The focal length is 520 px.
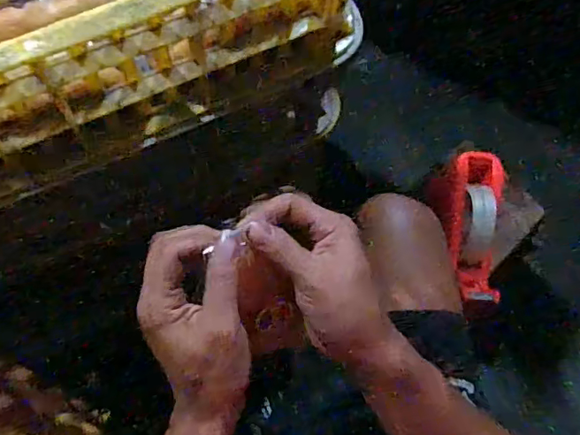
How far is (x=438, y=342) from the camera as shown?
56.3cm

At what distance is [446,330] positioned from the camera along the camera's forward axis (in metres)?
0.57

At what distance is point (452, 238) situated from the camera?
67.0 centimetres

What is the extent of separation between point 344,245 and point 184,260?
0.347 ft

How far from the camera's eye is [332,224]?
356mm

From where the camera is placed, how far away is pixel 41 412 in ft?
1.40

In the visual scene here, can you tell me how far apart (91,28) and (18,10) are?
0.274 feet

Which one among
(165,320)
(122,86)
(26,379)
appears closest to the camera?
(165,320)

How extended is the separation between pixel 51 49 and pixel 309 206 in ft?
0.60

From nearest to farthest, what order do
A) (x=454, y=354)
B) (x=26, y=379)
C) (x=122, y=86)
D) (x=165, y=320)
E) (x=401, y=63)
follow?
(x=165, y=320), (x=122, y=86), (x=26, y=379), (x=454, y=354), (x=401, y=63)

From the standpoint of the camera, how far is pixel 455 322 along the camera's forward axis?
57.5cm

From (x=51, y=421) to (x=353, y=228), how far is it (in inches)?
11.81

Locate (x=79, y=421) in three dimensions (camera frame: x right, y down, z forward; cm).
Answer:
(-18.2, 17.6, 44.6)

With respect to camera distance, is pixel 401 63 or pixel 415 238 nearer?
pixel 415 238

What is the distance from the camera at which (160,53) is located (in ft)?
1.17

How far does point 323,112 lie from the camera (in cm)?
56.2

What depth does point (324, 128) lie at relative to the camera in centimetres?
57.1

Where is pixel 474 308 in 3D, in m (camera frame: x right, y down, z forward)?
(0.202, 0.099, 0.582)

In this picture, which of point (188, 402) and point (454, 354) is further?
point (454, 354)

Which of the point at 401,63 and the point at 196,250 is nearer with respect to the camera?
the point at 196,250

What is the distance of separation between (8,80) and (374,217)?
1.315 ft

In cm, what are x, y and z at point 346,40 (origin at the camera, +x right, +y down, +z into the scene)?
(4.7, -15.0, 44.6)
